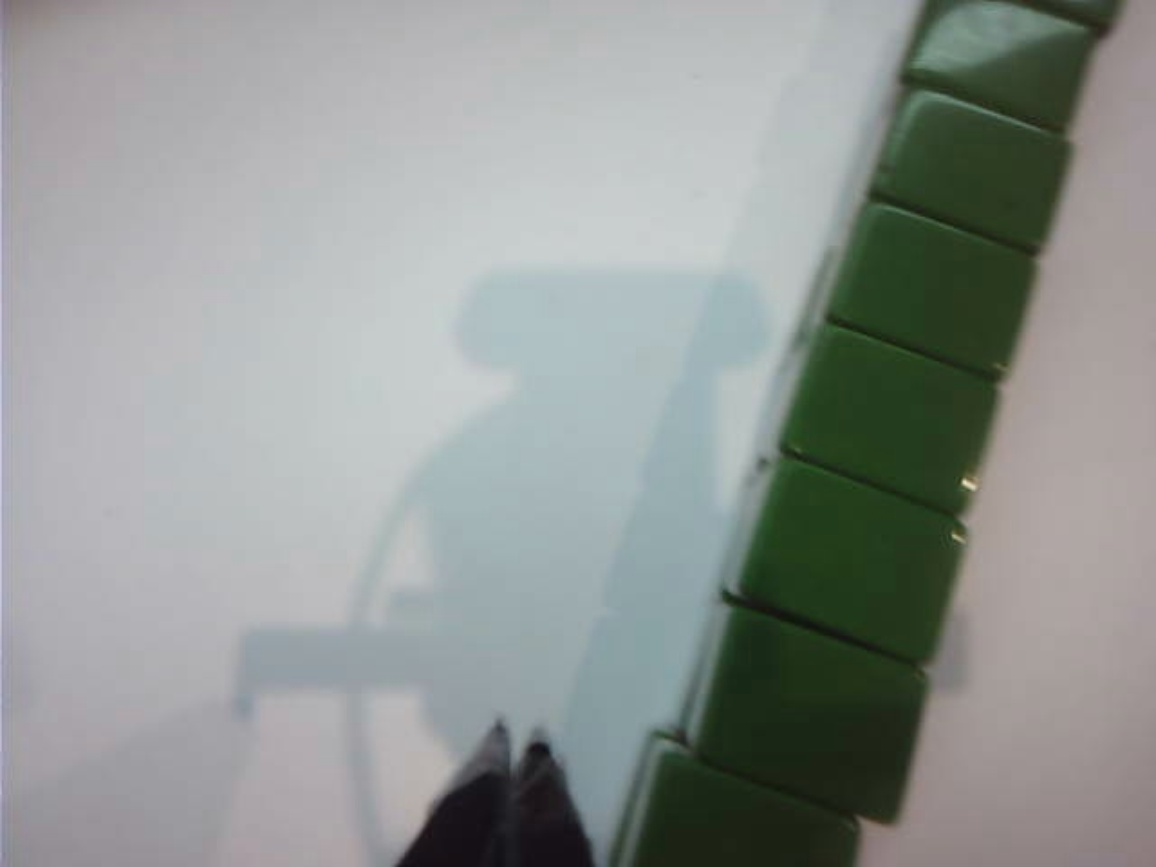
Query: Before the grasp: does one of the tiles fit within a 0.022 m grip aperture?
Result: nope
Query: what is distance of the tiles to the camera
Use m. Use a full sentence.
Result: Seen from the camera, the tiles lie at a depth of 0.186 m.
